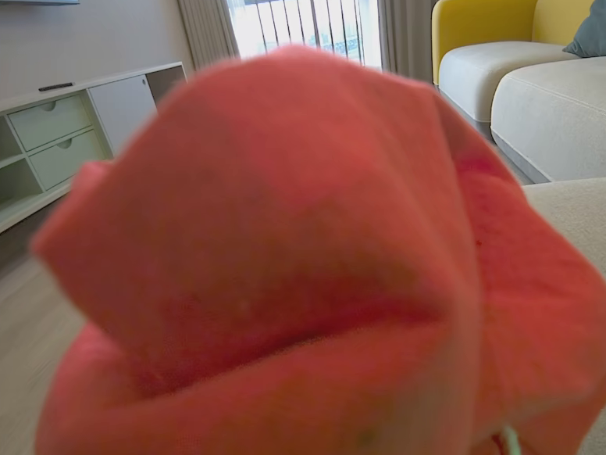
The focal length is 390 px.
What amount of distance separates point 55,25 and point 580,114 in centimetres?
229.7

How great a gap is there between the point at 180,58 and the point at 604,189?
10.926 feet

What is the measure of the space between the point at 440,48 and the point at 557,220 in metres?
2.491

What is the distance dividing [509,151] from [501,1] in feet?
4.891

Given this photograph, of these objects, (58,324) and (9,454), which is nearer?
(9,454)

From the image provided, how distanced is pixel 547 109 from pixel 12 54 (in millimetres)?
2096

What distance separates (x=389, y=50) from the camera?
126.47 inches

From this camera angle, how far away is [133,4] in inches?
103.17

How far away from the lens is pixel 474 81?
1.650 meters

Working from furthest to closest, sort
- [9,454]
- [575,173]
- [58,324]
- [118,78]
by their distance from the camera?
1. [118,78]
2. [58,324]
3. [575,173]
4. [9,454]

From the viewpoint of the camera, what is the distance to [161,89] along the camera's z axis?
2.256m

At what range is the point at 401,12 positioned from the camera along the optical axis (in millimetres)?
3078

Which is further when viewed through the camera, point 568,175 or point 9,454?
point 568,175

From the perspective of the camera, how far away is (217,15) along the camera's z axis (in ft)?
10.540

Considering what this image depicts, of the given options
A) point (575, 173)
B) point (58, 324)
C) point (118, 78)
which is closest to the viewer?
point (575, 173)

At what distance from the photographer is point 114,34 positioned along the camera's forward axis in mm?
2410

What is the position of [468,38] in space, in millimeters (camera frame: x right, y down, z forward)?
(1071, -1228, 2380)

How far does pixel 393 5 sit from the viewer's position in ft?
10.068

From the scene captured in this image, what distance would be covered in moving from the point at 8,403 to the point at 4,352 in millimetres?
206

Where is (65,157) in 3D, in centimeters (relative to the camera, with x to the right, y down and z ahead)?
(-90.4, -26.9, 158.4)

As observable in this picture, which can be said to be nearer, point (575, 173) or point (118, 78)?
point (575, 173)

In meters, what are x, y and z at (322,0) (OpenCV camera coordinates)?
(0.169, -1.937, 3.250)

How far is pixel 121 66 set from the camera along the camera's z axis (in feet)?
8.057
